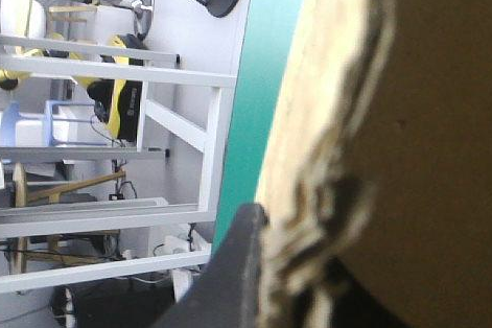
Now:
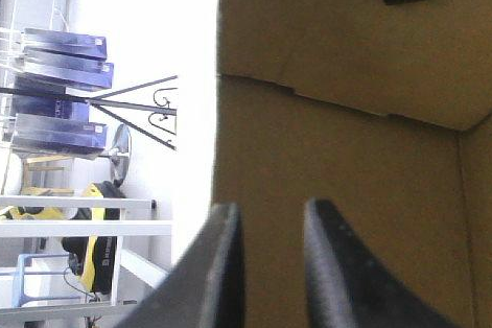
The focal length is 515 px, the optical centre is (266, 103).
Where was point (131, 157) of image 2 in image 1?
[154, 10]
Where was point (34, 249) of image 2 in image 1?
[61, 95]
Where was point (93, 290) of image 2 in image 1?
[119, 138]
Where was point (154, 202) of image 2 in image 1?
[178, 56]
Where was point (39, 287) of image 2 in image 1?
[67, 133]
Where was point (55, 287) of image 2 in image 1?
[83, 134]
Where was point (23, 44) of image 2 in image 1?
out of view
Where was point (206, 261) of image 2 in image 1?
on the gripper
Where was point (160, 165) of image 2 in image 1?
[185, 19]
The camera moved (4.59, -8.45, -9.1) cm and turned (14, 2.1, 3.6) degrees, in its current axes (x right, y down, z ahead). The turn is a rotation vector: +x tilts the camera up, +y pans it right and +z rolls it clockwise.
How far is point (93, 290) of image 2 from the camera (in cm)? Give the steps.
In image 1: (119, 138)
Lens distortion: small
With the camera's turn undone = (119, 138) rotated by (-14, -2.1, -3.6) degrees = (97, 281)
Shift in y = 281 - 290 = -9 px, too small to triangulate
Depth ~ 323.3 cm
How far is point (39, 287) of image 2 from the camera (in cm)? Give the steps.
In image 1: (67, 133)
Lens distortion: small
With the camera's turn undone = (67, 133) rotated by (-14, -2.1, -3.6) degrees = (41, 279)
Shift in y = 279 - 287 = -8 px, too small to triangulate
Depth ~ 382.3 cm
